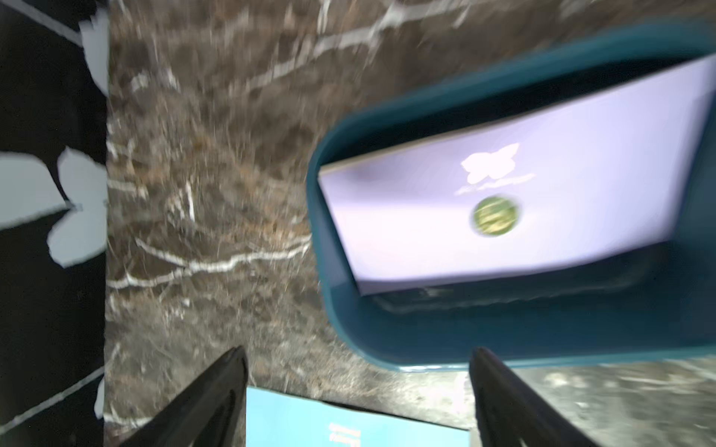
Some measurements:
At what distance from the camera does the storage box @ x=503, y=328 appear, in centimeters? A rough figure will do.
18 cm
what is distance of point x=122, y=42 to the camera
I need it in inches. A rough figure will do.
12 in
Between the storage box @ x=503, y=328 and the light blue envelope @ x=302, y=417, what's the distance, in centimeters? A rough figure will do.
21 cm
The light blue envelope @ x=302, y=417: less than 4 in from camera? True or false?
false
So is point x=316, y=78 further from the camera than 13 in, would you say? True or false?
false
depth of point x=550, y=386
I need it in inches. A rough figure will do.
8 in
